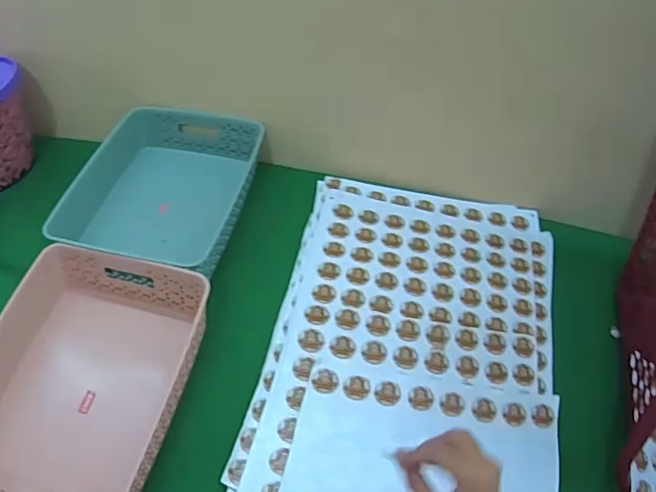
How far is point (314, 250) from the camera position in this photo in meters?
0.741

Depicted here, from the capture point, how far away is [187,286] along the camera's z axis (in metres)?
0.618

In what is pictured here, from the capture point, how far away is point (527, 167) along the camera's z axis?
73.09 inches

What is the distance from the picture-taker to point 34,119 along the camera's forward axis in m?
0.825

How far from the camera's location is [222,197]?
2.572 feet

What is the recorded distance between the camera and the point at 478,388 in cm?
61.5

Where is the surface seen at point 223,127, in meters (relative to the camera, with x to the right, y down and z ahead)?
(-0.161, -0.188, 0.828)

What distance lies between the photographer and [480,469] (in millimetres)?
357

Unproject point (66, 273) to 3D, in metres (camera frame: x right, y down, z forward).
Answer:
(-0.331, 0.034, 0.628)

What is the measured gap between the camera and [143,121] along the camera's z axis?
2.719 ft

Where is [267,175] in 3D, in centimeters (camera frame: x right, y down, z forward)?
(-9.5, -11.1, 85.0)

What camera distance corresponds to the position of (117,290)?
641 mm
